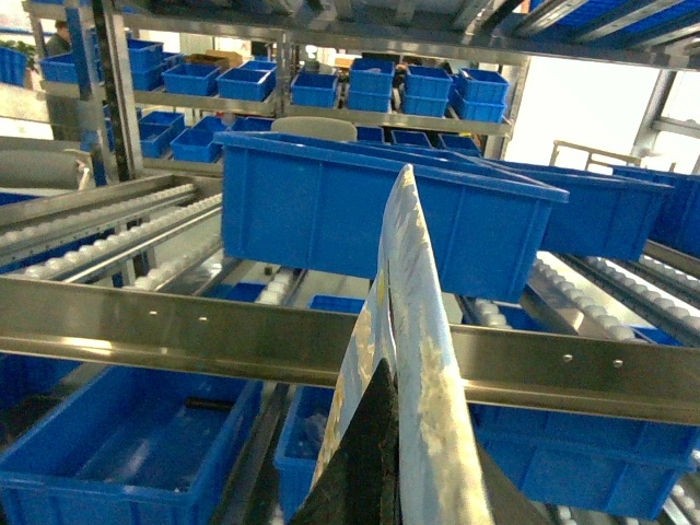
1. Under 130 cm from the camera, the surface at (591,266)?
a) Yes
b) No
a
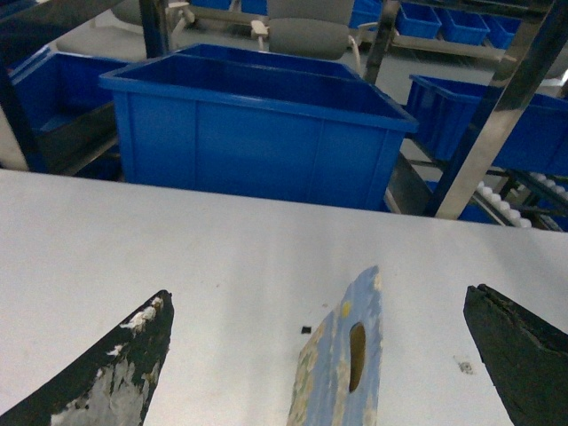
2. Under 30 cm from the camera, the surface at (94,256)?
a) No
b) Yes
a
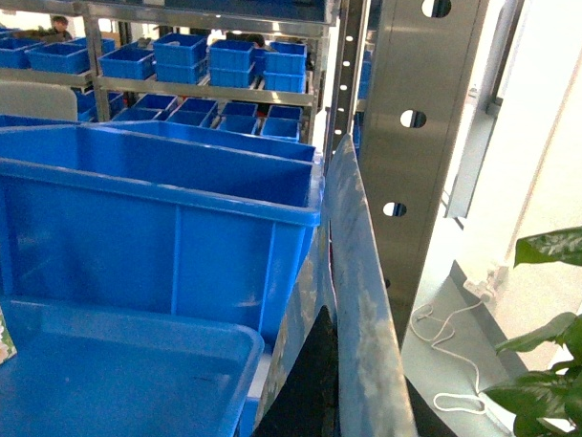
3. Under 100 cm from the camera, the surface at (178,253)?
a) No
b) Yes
b
